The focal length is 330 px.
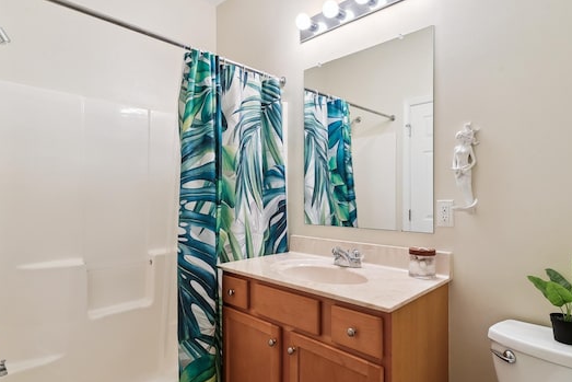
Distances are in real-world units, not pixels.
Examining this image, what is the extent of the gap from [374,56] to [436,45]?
1.03 feet

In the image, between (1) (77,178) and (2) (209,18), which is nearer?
(1) (77,178)

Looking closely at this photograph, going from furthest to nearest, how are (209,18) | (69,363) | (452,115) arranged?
(209,18) → (69,363) → (452,115)

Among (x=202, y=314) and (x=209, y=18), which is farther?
(x=209, y=18)

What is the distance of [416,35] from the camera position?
1542mm

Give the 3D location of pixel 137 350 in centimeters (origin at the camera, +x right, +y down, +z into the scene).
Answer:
(-95, 102, 210)

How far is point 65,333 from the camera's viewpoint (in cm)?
184

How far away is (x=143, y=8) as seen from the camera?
223 centimetres

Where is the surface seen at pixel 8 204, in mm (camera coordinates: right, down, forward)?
(-1427, 68, 1701)

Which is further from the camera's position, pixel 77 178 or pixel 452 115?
pixel 77 178

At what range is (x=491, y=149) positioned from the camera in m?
1.32

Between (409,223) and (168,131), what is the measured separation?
170cm

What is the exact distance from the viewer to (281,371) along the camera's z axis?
1.40 meters

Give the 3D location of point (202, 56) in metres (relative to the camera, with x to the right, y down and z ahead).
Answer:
(-0.43, -0.69, 1.72)

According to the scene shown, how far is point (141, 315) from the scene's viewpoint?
2135mm

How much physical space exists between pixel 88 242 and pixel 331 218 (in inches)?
57.0

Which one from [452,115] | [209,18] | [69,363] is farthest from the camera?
[209,18]

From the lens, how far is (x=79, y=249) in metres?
1.92

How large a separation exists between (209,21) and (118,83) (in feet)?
3.12

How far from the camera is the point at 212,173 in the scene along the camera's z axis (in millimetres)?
1671

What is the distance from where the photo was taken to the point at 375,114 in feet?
5.59

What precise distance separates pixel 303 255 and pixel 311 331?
2.31 ft

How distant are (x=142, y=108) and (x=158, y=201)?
0.63m
